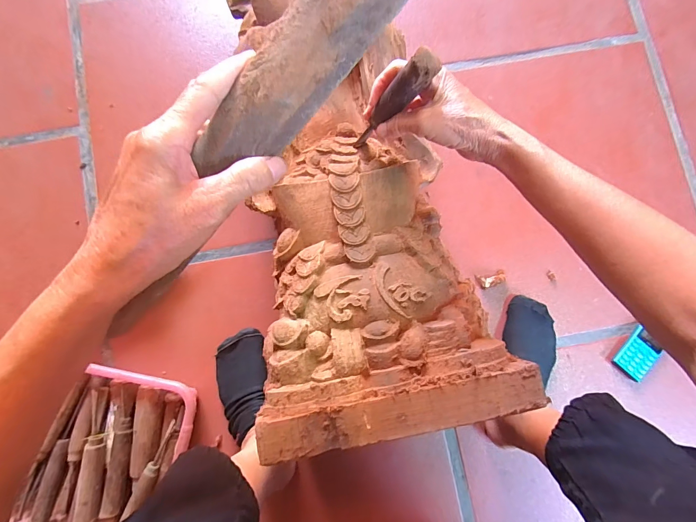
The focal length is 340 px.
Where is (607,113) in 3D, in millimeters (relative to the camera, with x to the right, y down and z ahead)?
(463, -264, 614)

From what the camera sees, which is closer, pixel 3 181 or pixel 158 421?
pixel 158 421

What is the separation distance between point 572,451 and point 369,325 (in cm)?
21.4

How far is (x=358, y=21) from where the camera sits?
19.8cm

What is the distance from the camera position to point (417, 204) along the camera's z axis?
435 millimetres

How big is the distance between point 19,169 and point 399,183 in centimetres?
66.8

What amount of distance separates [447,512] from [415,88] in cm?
60.0

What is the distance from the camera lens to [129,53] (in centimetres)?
63.4

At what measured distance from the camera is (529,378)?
0.346 meters

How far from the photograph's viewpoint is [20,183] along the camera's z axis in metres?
0.606

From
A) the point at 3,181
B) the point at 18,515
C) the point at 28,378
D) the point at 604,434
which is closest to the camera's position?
the point at 28,378

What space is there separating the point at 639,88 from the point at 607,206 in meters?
0.569

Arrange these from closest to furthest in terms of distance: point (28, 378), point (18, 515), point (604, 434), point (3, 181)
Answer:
1. point (28, 378)
2. point (604, 434)
3. point (18, 515)
4. point (3, 181)

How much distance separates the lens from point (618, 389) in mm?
565

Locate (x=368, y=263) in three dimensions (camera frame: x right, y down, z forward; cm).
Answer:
(2.2, 0.3, 37.8)

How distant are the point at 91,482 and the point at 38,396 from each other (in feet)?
1.221

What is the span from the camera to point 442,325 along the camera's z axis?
0.369m

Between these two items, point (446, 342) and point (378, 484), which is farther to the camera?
point (378, 484)

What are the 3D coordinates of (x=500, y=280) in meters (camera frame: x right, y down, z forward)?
(0.250, 0.032, 0.563)

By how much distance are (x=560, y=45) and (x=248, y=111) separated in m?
0.715

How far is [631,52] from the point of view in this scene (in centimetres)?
64.7

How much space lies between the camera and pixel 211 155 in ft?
0.711
